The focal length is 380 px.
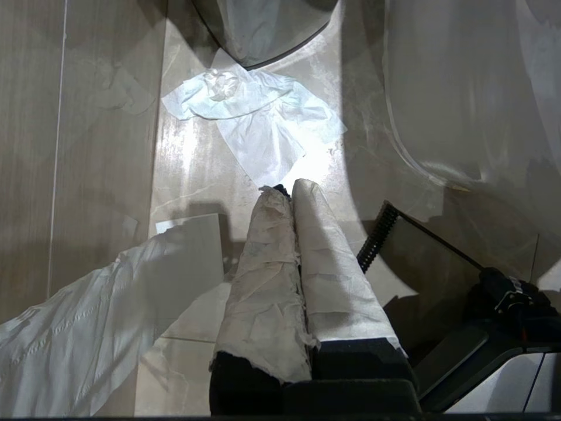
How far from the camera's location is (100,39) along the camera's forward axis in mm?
375

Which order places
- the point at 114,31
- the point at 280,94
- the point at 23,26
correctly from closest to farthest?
the point at 23,26 < the point at 114,31 < the point at 280,94

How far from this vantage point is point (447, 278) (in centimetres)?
63.9

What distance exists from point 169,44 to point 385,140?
0.37 meters

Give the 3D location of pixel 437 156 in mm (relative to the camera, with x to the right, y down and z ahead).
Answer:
(213, -74, 547)

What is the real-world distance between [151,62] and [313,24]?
0.24 meters

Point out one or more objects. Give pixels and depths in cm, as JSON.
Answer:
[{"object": "floor tissue", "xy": [258, 122], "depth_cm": 59.9}]

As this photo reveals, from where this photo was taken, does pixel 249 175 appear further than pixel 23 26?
Yes

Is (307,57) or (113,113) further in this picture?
(307,57)

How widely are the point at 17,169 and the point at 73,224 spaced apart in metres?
0.11

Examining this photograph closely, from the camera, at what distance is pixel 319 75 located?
0.61m

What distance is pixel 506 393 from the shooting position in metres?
0.39

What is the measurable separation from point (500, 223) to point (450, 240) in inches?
3.50

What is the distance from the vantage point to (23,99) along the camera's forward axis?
0.864 feet

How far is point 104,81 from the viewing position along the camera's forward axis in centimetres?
39.6

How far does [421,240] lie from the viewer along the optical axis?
642 mm

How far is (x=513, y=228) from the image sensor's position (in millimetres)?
666

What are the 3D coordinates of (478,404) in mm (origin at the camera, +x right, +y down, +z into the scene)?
(196, 193, 394)
